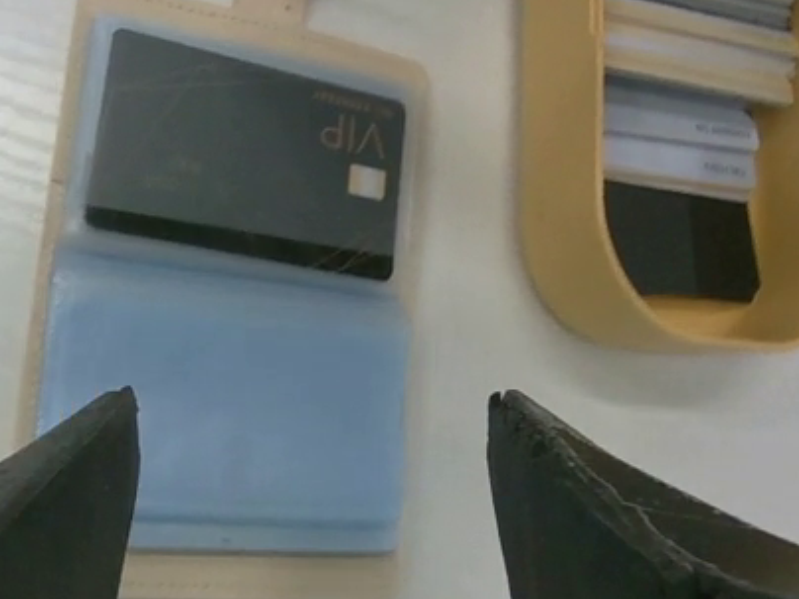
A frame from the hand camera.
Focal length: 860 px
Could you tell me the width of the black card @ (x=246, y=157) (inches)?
2 inches
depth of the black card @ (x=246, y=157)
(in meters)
0.23 meters
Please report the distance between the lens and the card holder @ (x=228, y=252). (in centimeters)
22 centimeters
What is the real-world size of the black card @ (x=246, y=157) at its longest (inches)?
3 inches
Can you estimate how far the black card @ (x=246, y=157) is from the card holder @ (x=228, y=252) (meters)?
0.03 meters
